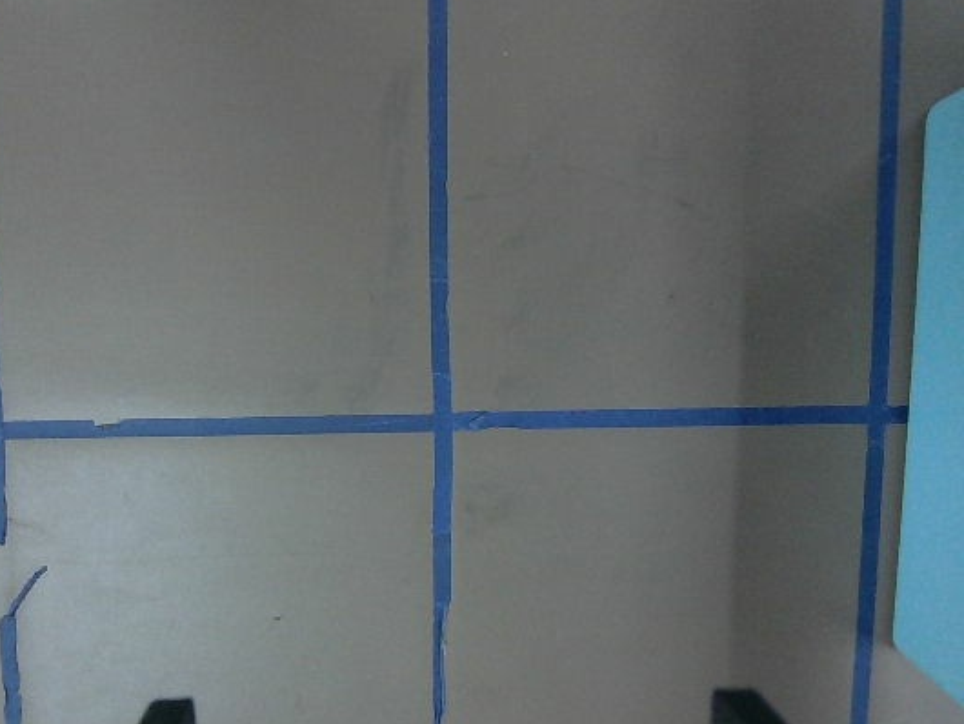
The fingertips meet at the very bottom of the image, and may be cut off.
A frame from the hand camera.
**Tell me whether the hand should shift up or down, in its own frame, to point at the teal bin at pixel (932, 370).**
up

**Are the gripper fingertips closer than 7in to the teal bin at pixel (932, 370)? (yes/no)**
no

